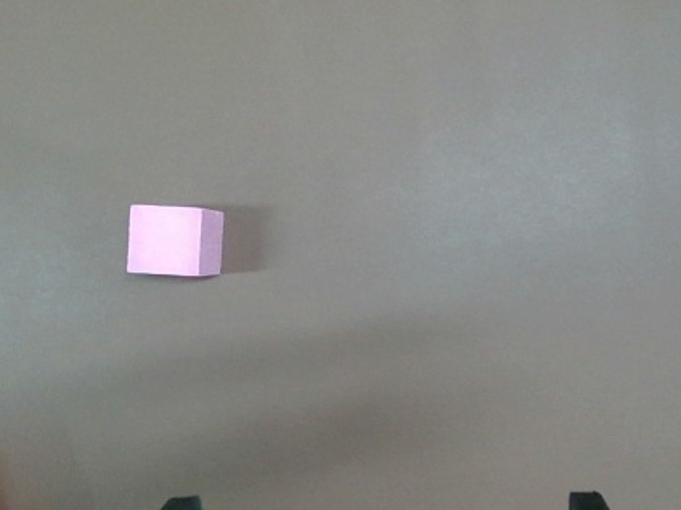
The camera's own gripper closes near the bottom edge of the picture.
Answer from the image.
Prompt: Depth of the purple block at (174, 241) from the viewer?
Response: 52.9 centimeters

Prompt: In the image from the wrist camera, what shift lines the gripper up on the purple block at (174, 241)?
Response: 20.4 centimeters left / 4.7 centimeters up

